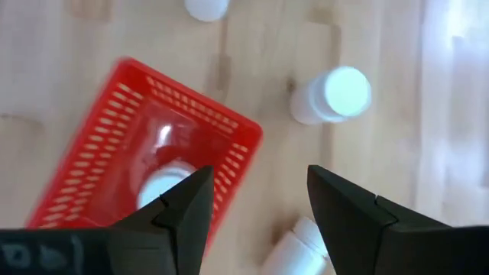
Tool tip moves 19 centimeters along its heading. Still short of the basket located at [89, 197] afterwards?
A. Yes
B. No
B. No
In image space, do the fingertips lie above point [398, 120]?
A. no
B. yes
A. no
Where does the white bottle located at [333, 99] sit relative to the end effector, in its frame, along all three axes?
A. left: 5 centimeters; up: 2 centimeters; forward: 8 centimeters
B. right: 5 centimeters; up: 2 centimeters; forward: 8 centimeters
B. right: 5 centimeters; up: 2 centimeters; forward: 8 centimeters
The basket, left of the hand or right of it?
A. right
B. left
B. left
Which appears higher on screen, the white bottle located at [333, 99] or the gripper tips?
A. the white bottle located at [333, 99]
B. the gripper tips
A. the white bottle located at [333, 99]
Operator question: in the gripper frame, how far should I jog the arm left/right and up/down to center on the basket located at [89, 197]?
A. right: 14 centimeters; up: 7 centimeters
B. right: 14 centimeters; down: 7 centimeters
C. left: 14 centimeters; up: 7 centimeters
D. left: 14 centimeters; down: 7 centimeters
D. left: 14 centimeters; down: 7 centimeters
